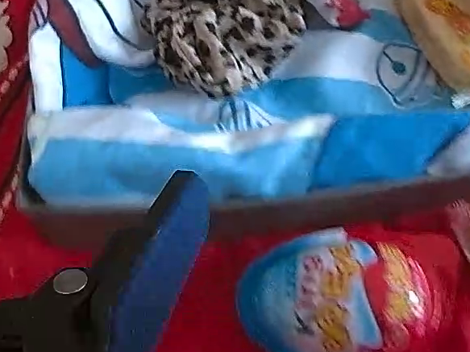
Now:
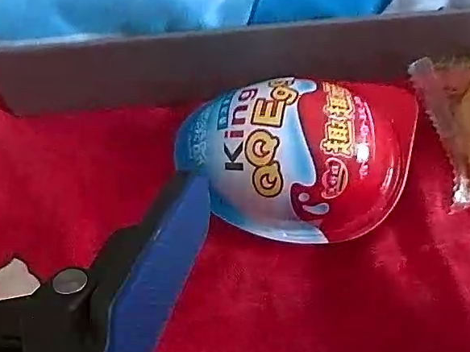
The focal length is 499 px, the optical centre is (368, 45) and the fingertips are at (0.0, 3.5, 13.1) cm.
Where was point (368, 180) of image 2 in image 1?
[424, 334]
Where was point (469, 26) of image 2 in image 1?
out of view
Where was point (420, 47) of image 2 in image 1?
[460, 196]
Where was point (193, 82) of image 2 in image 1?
[247, 232]
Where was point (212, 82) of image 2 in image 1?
[266, 232]
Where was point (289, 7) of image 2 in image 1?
[344, 173]
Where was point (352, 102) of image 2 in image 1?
[408, 267]
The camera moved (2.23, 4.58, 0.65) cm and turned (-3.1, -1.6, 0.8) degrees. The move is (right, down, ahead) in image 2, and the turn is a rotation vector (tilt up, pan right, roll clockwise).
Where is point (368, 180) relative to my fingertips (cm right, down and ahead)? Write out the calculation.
Same point in image 1: (424, 334)
Lens distortion: too large to triangulate
Depth by eye ≈ 13.6 cm
Right of the camera = (x - centre x) * depth / focal length = (368 - 368) * 13.6 / 499 = 0.0 cm
Down from the camera = (y - centre y) * depth / focal length = (180 - 45) * 13.6 / 499 = 3.7 cm
From the fingertips = (right, down, depth) - fingertips = (0.0, 3.7, 13.6) - (0.0, 3.5, 13.1) = (0.0, 0.2, 0.5) cm
Between the fingers? yes
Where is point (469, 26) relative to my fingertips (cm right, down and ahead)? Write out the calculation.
Same point in image 1: out of view, so can't triangulate
Depth by eye ≈ 17.5 cm
Right of the camera = (x - centre x) * depth / focal length = (469 - 368) * 17.5 / 499 = 3.5 cm
Down from the camera = (y - centre y) * depth / focal length = (26 - 45) * 17.5 / 499 = -0.7 cm
From the fingertips = (right, down, depth) - fingertips = (3.5, -0.7, 17.5) - (0.0, 3.5, 13.1) = (3.5, -4.2, 4.4) cm
Between the fingers? no
